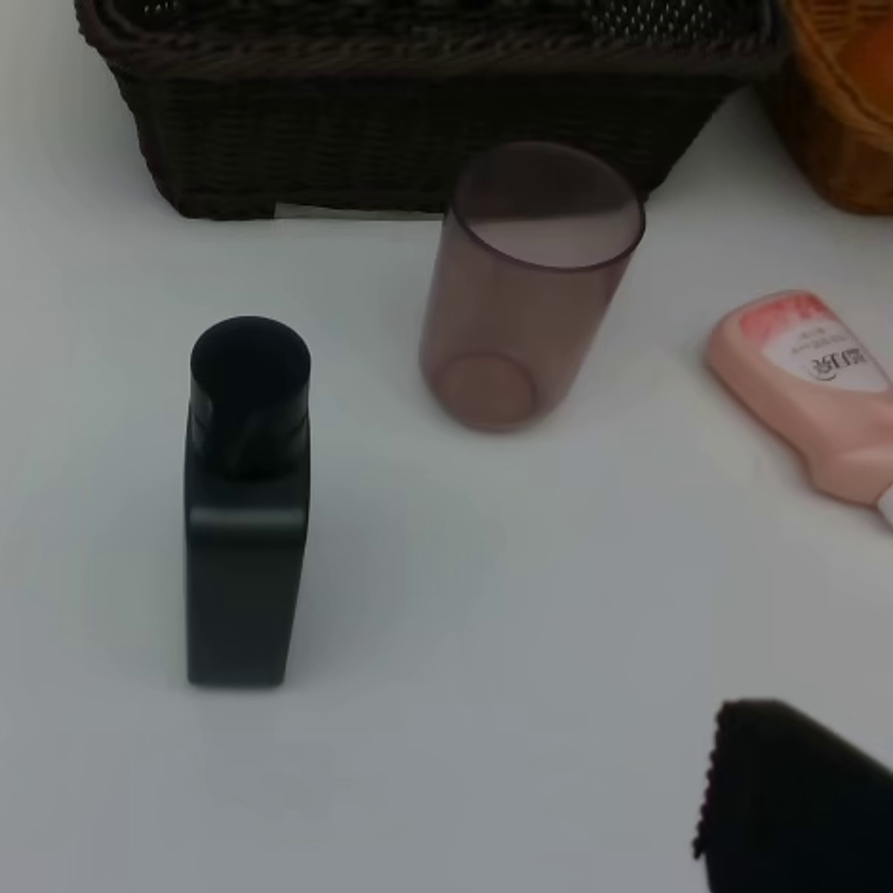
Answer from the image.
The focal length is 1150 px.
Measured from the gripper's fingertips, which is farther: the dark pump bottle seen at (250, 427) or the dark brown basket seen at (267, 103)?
the dark brown basket
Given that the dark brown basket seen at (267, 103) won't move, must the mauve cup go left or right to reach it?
left
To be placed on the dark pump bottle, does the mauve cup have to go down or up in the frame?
down
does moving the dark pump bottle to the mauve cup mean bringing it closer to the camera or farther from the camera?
farther
